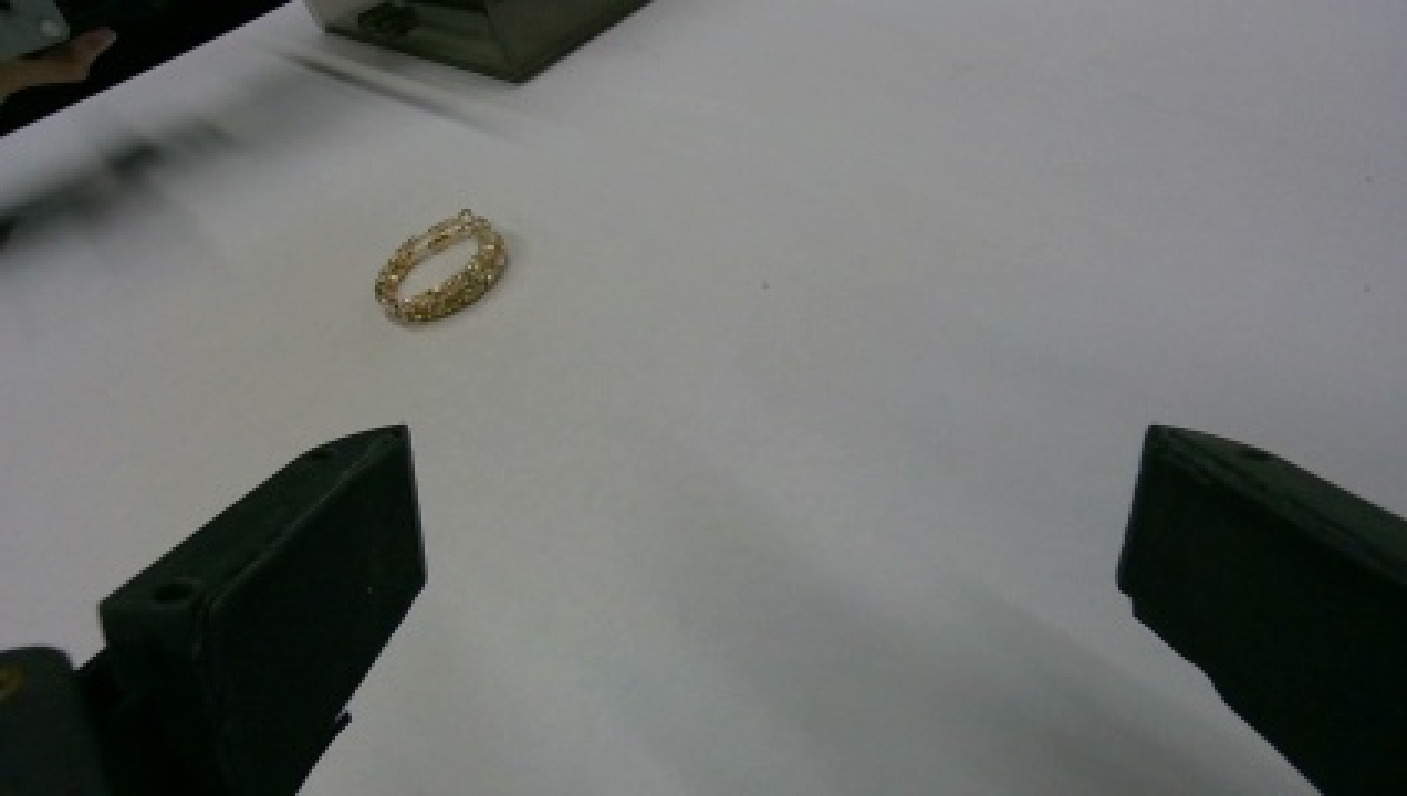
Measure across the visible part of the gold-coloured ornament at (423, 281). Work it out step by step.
Actual size ≈ 4.3 cm
Opposite edges: (382, 306), (499, 236)
Apparent size = √((499 − 382)² + (306 − 236)²) = 136 px
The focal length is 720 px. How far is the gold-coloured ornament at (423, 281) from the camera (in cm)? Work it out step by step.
Depth = focal length × actual size / apparent size = 720 × 4.3 / 136 = 22.8 cm
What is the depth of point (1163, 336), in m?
0.157
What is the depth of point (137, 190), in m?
0.361
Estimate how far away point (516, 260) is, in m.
0.236
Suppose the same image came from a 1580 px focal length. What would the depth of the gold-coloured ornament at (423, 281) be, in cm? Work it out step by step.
Depth = focal length × actual size / apparent size = 1580 × 4.3 / 136 = 50.0 cm
